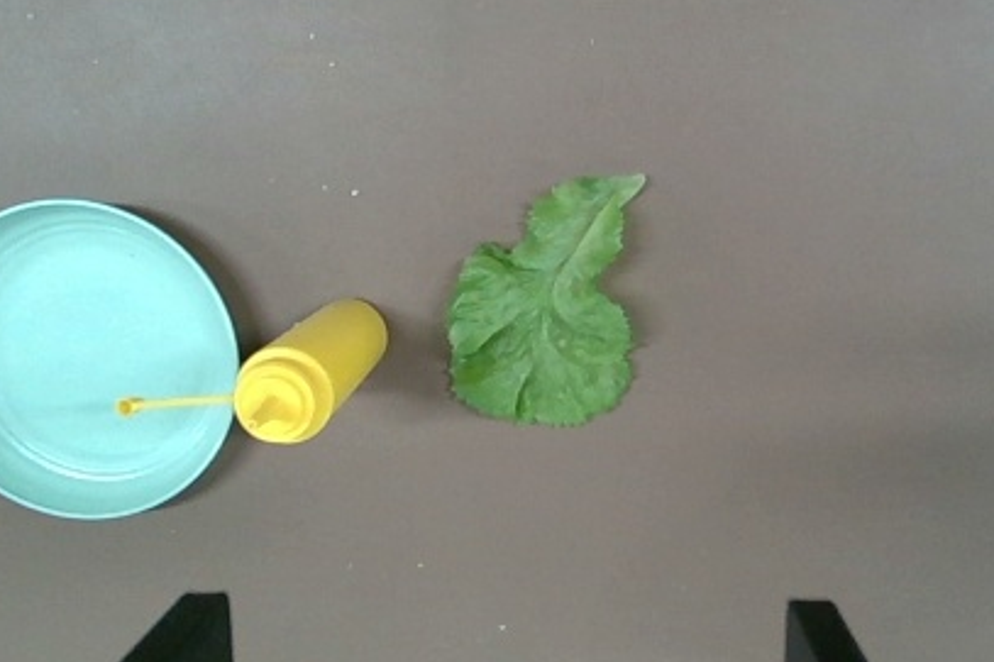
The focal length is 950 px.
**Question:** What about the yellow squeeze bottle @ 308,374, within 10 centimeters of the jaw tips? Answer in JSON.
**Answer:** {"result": false}

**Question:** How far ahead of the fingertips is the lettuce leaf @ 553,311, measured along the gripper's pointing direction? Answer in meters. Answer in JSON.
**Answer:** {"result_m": 0.410}

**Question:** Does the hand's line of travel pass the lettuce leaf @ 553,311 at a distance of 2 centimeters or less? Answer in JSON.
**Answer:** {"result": true}

